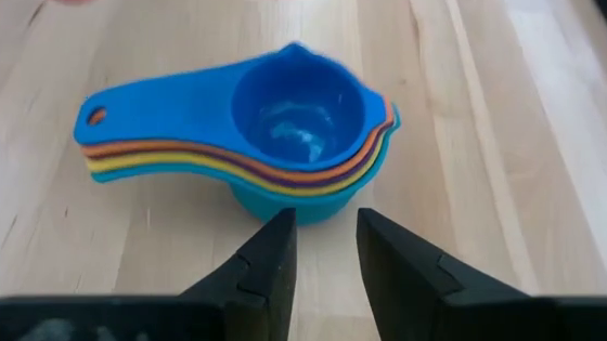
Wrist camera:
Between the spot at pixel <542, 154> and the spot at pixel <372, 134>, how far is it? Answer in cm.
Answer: roughly 16.3 cm
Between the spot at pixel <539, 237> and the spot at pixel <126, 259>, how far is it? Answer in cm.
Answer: roughly 24.2 cm
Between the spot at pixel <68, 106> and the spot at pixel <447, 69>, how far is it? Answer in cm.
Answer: roughly 26.9 cm
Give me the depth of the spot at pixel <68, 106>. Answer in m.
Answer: roughly 0.216 m
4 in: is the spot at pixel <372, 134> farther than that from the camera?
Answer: yes
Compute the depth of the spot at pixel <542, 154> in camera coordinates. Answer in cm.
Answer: roughly 25.0 cm
